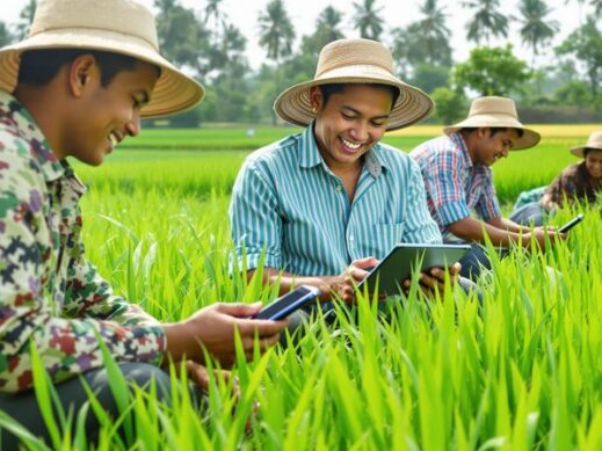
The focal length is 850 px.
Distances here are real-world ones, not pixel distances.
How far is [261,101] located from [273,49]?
1061cm

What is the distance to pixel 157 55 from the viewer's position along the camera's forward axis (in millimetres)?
1394

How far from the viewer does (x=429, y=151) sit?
11.8 feet

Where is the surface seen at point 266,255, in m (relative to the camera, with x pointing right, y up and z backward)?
(-0.09, -0.08, -2.29)

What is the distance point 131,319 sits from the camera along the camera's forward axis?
5.35 ft

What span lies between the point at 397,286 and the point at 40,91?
1.01 metres

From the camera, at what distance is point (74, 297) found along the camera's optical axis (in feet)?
5.37

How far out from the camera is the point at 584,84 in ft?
162

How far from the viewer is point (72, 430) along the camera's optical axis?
1.29 m

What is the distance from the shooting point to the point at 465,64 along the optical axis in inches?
1364

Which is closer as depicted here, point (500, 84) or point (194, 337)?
point (194, 337)

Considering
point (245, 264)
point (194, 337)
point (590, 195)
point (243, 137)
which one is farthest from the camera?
point (243, 137)

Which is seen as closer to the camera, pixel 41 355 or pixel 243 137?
pixel 41 355

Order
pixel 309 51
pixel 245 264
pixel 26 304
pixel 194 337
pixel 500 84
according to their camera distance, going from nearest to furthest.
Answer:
pixel 26 304 < pixel 194 337 < pixel 245 264 < pixel 500 84 < pixel 309 51

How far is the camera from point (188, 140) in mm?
25709

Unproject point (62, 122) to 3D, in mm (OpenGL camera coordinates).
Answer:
(-364, 158, -1318)

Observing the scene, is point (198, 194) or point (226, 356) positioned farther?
point (198, 194)

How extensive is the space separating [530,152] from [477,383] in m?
13.7

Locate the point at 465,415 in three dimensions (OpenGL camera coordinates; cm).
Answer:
(24, -28, -123)

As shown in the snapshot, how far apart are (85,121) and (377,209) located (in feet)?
4.57

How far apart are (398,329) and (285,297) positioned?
398mm

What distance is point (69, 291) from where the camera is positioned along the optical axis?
1629mm

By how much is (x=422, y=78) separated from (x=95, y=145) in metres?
63.8
